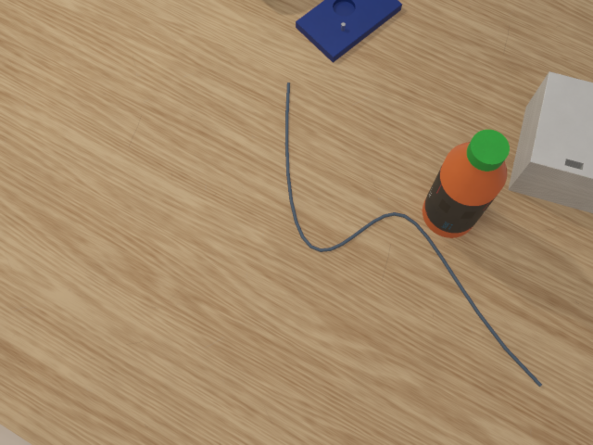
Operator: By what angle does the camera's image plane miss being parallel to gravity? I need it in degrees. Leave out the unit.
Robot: 70
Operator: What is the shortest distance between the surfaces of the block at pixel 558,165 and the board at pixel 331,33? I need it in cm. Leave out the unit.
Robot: 17.3
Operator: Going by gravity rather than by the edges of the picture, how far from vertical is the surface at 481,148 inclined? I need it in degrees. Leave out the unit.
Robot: 90
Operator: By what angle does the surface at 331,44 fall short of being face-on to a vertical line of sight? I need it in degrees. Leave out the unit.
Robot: 0
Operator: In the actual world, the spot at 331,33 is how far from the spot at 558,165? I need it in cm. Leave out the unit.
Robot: 27.3
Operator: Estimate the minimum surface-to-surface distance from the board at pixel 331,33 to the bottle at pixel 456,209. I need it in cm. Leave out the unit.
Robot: 17.8
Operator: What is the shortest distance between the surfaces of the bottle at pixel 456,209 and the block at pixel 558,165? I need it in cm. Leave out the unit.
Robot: 3.8
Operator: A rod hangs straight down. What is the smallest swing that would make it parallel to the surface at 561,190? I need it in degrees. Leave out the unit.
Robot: 0
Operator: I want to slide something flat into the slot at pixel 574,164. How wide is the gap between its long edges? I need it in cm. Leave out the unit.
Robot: 0.7
